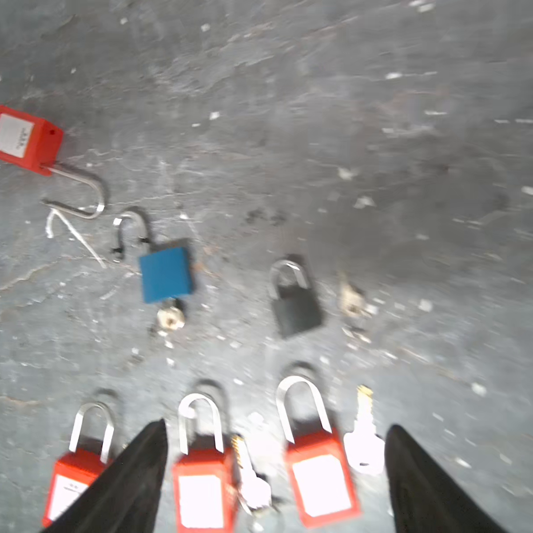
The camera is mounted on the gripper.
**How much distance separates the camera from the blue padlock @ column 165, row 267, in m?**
0.224 m or so.

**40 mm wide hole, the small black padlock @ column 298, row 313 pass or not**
Yes.

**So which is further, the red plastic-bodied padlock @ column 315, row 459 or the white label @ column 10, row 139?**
The white label is further.

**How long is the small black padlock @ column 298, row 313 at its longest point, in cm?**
Maybe 5.2 cm.

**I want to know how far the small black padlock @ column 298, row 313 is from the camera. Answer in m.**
Around 0.211 m.

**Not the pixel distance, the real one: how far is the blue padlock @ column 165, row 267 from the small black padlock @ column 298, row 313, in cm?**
Just about 10.3 cm.

